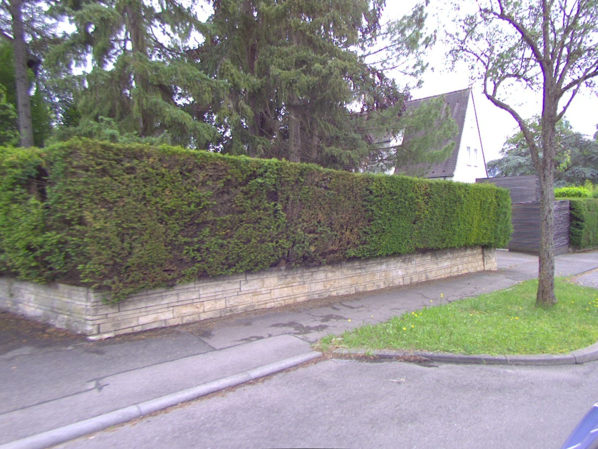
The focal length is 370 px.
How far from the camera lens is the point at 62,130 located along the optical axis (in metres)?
6.40

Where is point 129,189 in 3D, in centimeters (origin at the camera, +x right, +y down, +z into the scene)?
(-200, -39, 444)

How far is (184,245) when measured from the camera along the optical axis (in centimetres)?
501

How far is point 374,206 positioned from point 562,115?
131 inches

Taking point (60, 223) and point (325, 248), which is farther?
point (325, 248)

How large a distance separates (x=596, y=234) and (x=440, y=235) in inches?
603

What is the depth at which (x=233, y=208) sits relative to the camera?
5524 mm

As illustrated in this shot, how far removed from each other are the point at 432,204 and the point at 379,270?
78.2 inches

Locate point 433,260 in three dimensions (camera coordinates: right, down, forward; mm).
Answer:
(3440, 885, 9366)

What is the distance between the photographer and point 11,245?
15.8ft

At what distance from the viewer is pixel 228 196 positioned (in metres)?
5.36

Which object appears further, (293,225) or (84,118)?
(84,118)

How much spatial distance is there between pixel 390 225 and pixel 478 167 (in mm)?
24571

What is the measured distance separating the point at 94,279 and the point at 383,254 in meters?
5.23

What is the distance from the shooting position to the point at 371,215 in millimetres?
7194

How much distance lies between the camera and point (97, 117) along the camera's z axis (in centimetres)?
666

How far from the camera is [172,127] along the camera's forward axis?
654cm

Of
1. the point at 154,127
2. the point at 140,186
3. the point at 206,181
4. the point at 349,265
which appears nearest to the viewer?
the point at 140,186

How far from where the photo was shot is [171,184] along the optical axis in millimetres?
4736

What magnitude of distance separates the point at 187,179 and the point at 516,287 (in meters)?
7.13

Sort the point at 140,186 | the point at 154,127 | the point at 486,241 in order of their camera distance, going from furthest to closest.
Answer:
the point at 486,241 → the point at 154,127 → the point at 140,186

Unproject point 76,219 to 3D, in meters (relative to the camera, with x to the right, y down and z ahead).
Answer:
(-2.51, -0.06, 4.25)
